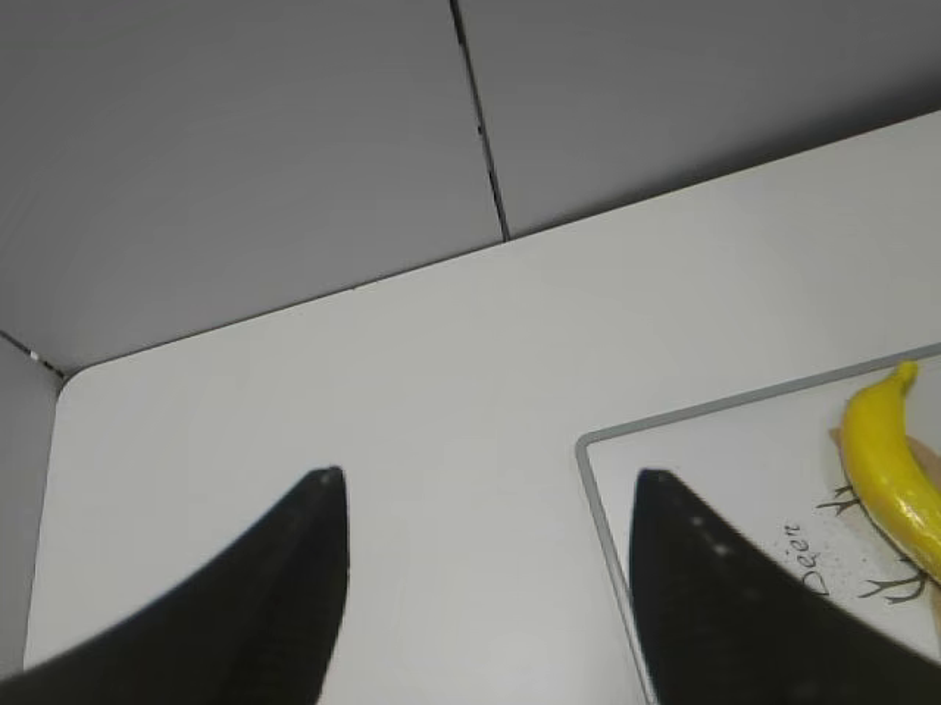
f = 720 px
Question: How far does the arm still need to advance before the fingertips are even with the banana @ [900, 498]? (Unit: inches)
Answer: 9.6 inches

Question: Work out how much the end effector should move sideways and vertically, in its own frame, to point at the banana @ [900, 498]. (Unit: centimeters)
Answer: right by 23.1 centimeters, down by 15.5 centimeters

